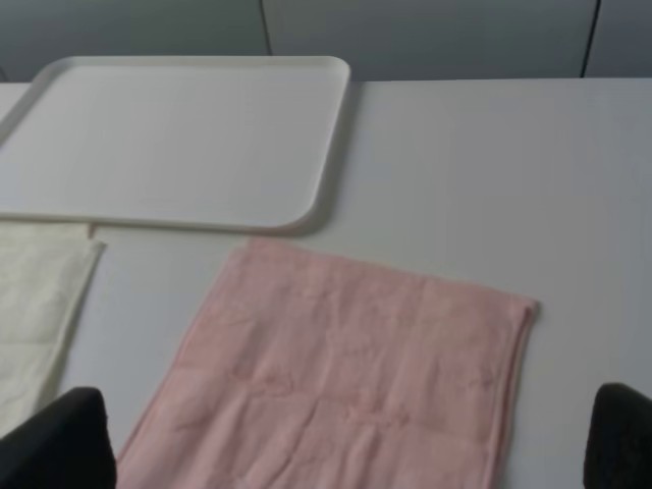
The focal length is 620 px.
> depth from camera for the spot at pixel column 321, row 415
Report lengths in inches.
15.9 in.
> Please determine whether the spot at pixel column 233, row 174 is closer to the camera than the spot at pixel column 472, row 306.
No.
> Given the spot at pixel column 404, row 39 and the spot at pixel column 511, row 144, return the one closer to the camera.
The spot at pixel column 511, row 144.
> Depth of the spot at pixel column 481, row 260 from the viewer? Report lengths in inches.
18.5 in.
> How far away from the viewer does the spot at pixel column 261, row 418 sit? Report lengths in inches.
16.0 in.
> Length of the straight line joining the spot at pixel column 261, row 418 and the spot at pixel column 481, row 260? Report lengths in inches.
7.8 in.
